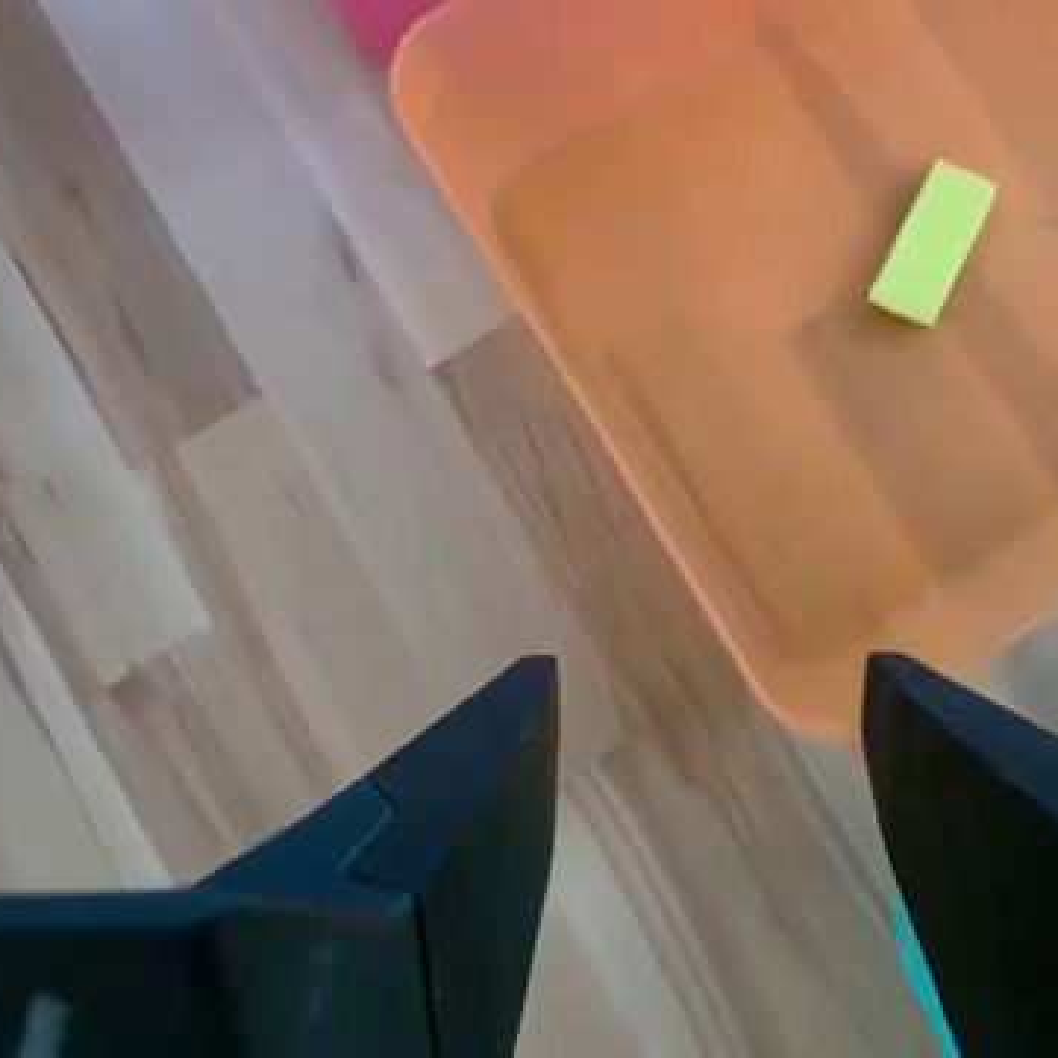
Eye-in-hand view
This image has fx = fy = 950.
In camera coordinates, the small yellow eraser located at (x=933, y=242) has a depth of eleven inches.
End to end, the small yellow eraser located at (x=933, y=242) spans about two inches.
